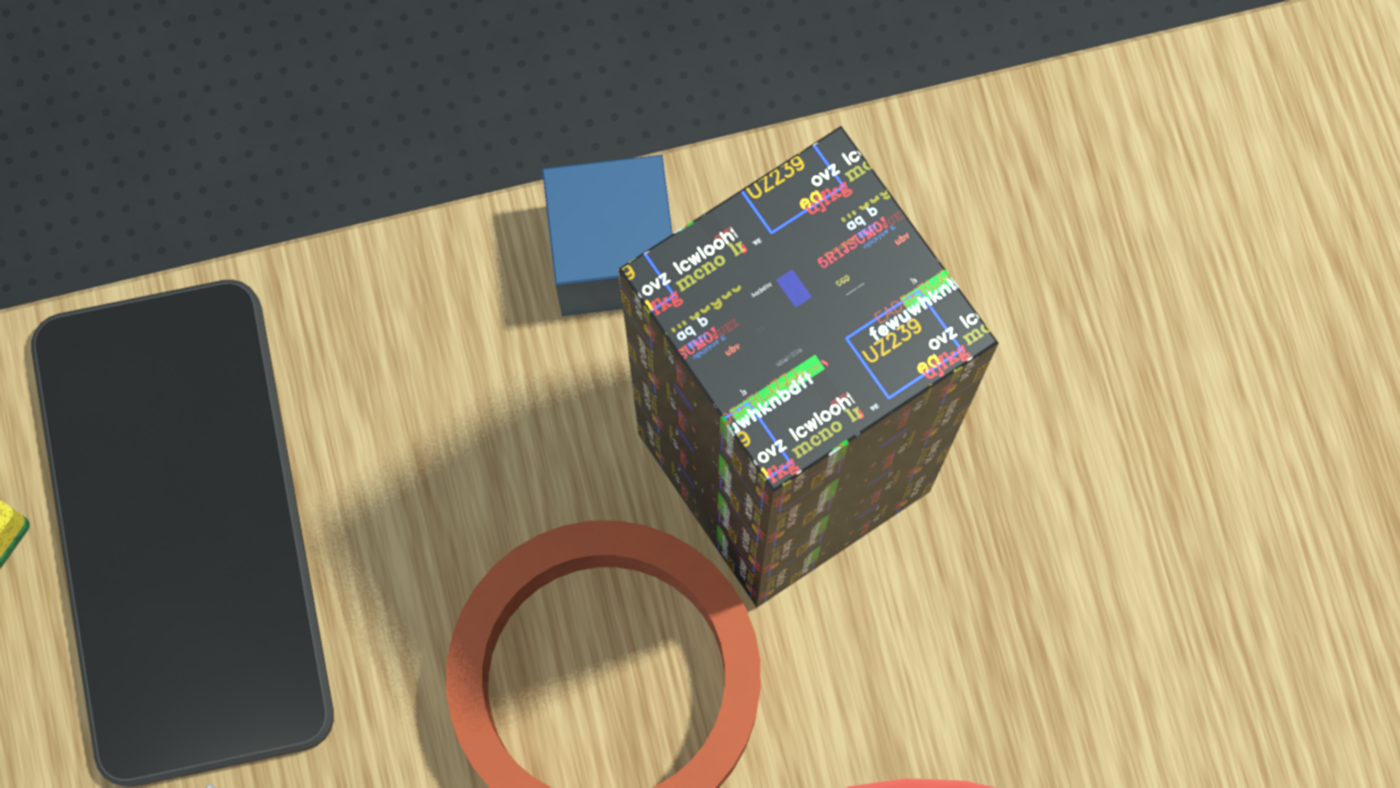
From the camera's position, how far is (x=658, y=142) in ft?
5.136

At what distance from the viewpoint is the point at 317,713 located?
0.775 metres

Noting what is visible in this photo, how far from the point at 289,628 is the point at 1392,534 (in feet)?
1.175

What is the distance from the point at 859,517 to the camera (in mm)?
746

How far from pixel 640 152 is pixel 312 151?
0.210 meters

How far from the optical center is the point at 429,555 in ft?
2.609

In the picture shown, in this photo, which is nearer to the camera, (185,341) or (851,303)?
(851,303)

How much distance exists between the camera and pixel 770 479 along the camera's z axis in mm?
603

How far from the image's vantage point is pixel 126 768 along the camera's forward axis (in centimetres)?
77.1

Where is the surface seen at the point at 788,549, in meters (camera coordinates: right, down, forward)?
(0.026, 0.045, 0.712)

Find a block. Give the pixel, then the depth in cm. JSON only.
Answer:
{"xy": [602, 226], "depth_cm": 78.0}

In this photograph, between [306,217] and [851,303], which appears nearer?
[851,303]

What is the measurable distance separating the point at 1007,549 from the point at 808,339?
20.8 centimetres

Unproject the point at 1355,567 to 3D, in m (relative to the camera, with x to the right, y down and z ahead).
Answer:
(0.213, 0.056, 0.794)

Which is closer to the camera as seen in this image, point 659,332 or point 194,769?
point 659,332

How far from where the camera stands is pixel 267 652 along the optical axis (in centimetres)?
78.0

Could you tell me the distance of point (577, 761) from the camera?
0.780m

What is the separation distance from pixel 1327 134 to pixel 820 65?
771mm
